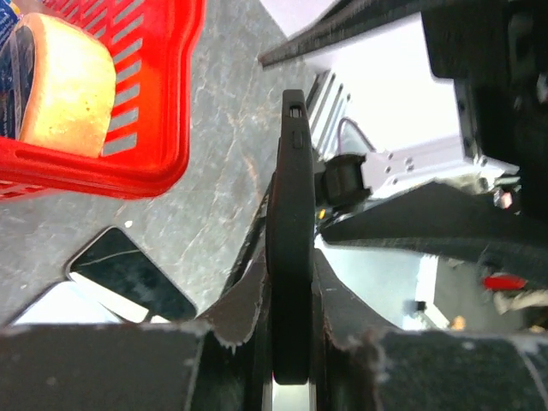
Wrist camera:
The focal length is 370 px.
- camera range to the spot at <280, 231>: 10.2 centimetres
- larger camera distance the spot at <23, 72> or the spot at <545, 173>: The spot at <23, 72>
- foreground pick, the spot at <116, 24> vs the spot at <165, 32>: The spot at <165, 32>
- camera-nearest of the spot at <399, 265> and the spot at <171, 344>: The spot at <171, 344>
